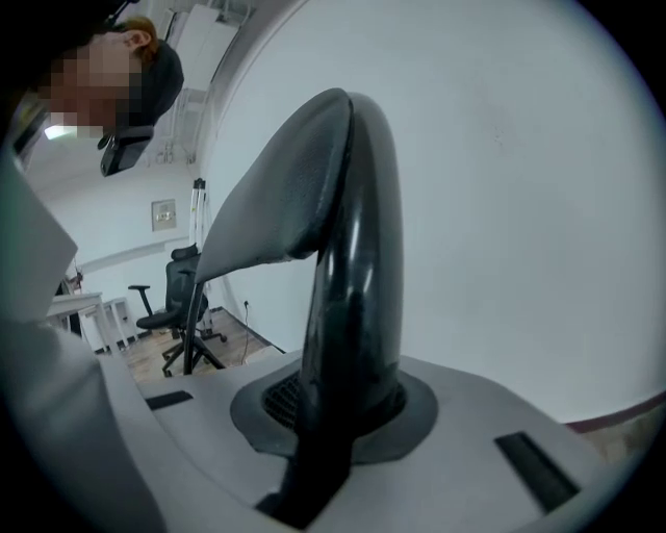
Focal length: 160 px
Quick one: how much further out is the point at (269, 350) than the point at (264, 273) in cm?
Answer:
15.8
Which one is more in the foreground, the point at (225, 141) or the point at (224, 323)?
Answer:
point at (225, 141)
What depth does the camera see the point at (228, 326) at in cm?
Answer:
168.9
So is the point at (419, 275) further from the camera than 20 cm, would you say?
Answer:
Yes
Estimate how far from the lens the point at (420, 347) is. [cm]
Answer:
33.6
